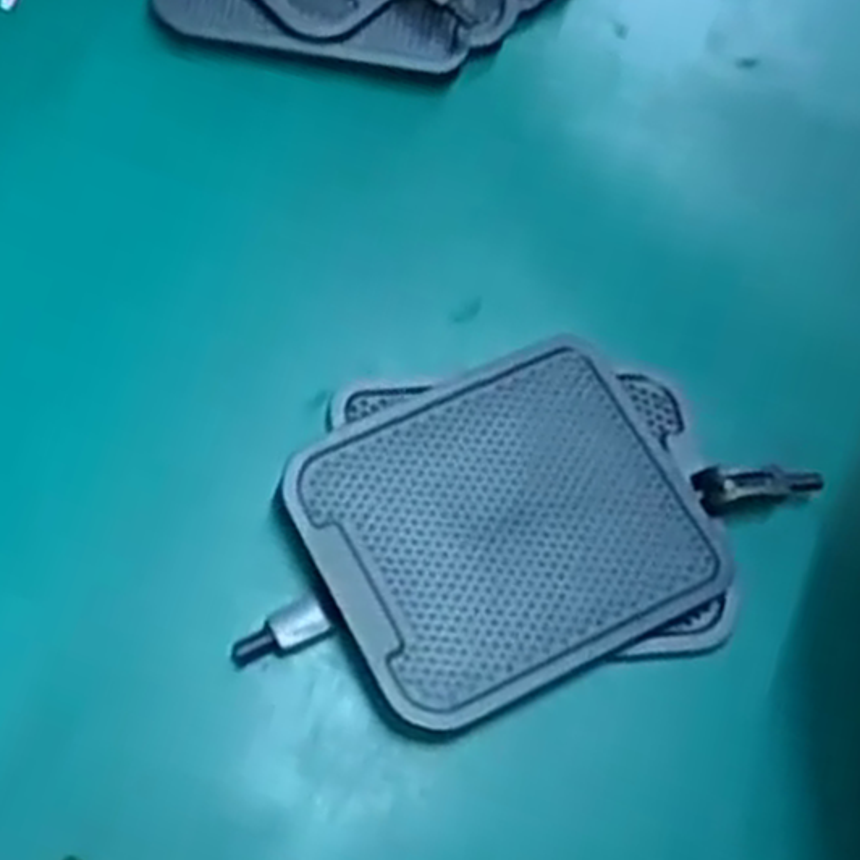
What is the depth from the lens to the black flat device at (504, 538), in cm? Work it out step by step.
Edge pixels: (342, 634), (678, 466)
Real span across the line of sight: about 9.7 cm
Span in the image = sqrt((678 - 342)^2 + (634 - 466)^2) = 376 px
Focal length: about 1300 px
Depth = focal length * real span / span in the image = 1300 * 9.7 / 376 = 33.5 cm
